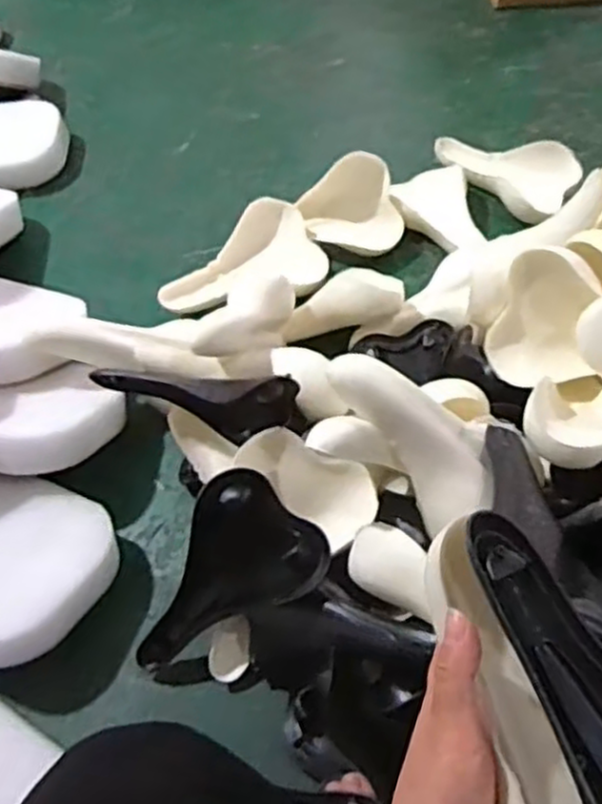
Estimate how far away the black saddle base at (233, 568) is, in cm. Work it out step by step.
Edge pixels: (136, 653), (330, 555)
True size: about 22.9 cm
Apparent size = sqrt((330 - 136)^2 + (653 - 555)^2) = 217 px
Focal length: about 740 px
Depth = focal length * true size / apparent size = 740 * 22.9 / 217 = 78.1 cm
